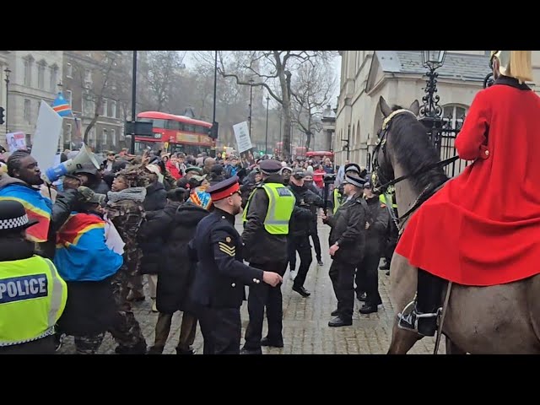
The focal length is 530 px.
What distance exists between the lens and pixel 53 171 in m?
6.75

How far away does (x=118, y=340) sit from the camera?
19.1 feet

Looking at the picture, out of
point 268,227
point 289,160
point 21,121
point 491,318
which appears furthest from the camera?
point 21,121

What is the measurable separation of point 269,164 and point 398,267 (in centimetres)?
344

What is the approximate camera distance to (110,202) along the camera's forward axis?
6.58 meters

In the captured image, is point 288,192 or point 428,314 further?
point 288,192

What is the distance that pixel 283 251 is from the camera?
22.3 ft

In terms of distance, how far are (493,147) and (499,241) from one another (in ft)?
2.13

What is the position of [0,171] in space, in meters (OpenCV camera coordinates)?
(-3.51, -0.40, 6.93)

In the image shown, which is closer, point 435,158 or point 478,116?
point 478,116

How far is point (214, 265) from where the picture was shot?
463cm

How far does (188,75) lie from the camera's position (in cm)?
6372

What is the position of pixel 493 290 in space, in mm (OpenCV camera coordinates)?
(1507, 596, 3590)

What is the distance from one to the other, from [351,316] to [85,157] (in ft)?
13.9

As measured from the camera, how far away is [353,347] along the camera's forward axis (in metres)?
6.79

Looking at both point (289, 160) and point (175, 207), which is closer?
point (175, 207)

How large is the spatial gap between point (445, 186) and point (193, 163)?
16.8m

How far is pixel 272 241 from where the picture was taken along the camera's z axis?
264 inches

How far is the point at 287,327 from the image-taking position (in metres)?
7.54

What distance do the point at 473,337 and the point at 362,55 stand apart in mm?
26770

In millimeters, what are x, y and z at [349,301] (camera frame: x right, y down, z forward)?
(1151, 1431, 7672)

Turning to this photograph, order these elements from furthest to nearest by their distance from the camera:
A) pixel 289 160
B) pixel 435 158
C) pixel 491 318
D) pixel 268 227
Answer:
1. pixel 289 160
2. pixel 268 227
3. pixel 435 158
4. pixel 491 318

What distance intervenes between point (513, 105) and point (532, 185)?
1.85 feet
